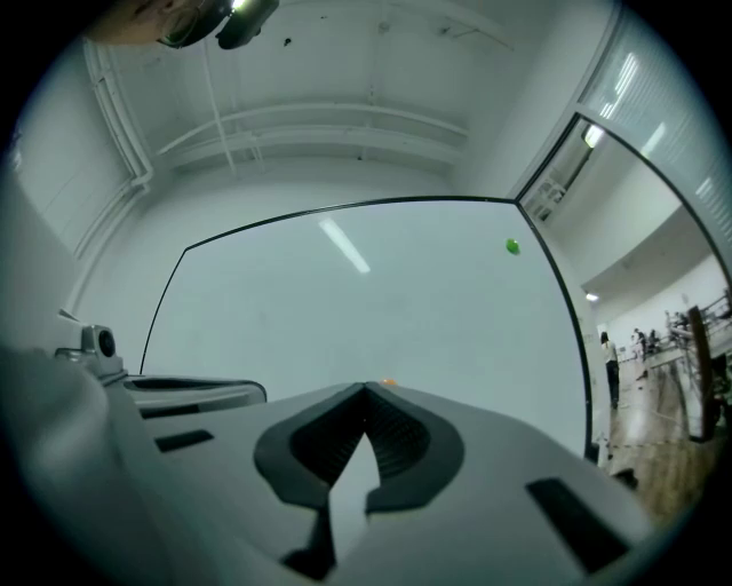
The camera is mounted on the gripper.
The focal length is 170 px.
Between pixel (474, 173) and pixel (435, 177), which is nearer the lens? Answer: pixel (474, 173)
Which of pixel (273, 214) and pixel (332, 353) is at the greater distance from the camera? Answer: pixel (273, 214)
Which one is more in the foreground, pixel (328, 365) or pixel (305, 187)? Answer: pixel (328, 365)
